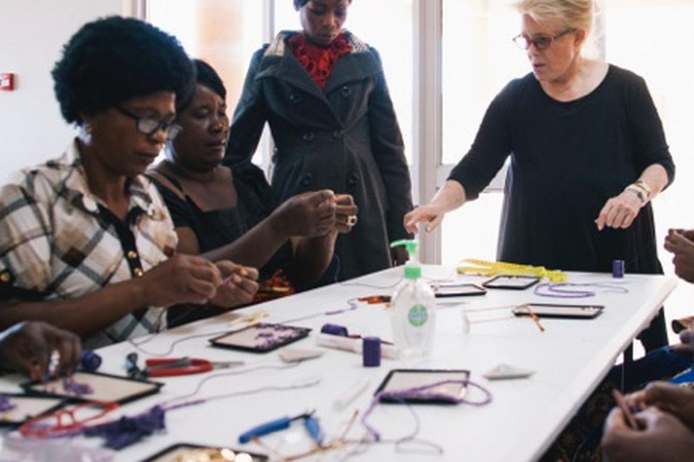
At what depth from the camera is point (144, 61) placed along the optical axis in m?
1.71

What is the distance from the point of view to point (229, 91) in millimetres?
5144

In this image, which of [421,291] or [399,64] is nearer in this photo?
[421,291]

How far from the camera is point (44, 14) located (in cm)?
518

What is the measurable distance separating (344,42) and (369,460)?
77.7 inches

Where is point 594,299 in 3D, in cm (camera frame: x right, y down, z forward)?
(63, 17, 204)

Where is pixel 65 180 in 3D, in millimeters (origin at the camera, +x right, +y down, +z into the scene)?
(-550, -100, 1639)

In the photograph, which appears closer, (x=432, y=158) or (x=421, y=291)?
(x=421, y=291)

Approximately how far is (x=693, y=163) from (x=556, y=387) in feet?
28.4

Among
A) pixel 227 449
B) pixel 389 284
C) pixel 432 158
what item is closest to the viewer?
pixel 227 449

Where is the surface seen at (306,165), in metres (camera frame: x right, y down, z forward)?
(-0.13, -0.21, 2.66)

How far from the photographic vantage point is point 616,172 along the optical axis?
2528 mm

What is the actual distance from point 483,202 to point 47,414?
3.88 m

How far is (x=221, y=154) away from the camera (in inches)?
90.6

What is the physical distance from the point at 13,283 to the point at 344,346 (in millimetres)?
615

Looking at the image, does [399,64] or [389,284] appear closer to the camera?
[389,284]

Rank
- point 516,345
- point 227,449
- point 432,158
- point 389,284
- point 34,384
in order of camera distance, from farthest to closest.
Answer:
point 432,158
point 389,284
point 516,345
point 34,384
point 227,449

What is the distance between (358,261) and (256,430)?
1.66m

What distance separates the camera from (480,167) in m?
2.76

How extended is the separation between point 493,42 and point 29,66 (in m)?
2.96

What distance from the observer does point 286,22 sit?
187 inches

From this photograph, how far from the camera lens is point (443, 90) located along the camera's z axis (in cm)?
435

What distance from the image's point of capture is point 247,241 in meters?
2.08
